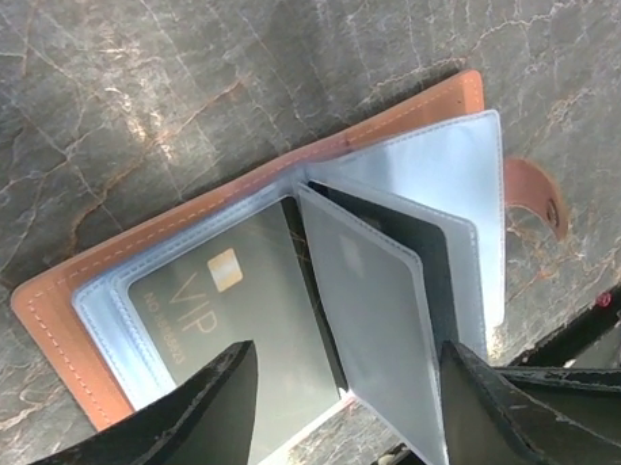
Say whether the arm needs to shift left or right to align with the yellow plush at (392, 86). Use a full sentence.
I can't answer that: there isn't a yellow plush in the photo.
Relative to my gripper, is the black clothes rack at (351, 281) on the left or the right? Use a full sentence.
I can't see the black clothes rack here.
